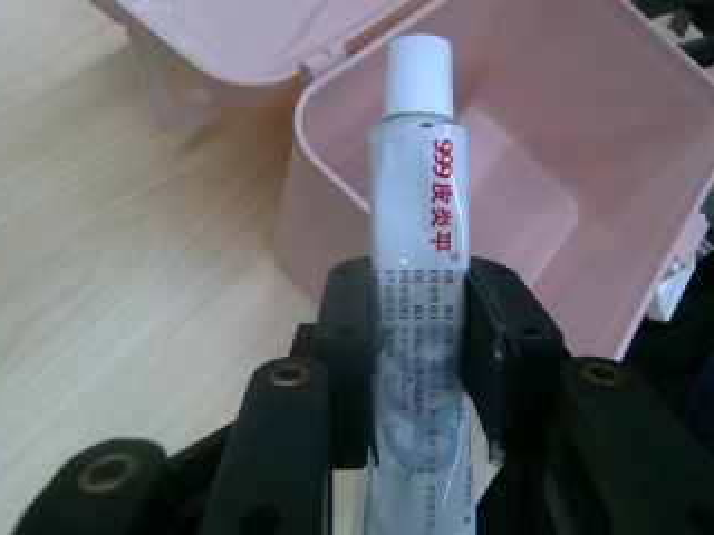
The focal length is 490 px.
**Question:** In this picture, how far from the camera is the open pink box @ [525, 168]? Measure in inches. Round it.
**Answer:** It's 14in away.

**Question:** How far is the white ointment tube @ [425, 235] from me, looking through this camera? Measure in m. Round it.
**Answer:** I'd say 0.10m.

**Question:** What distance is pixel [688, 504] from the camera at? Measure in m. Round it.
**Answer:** 0.05m.

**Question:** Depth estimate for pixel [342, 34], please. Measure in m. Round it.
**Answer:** Roughly 0.22m from the viewpoint.

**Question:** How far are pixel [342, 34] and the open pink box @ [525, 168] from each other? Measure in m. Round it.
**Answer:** Around 0.20m, point to point.

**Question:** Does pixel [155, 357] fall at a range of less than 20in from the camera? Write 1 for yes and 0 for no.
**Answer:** 1

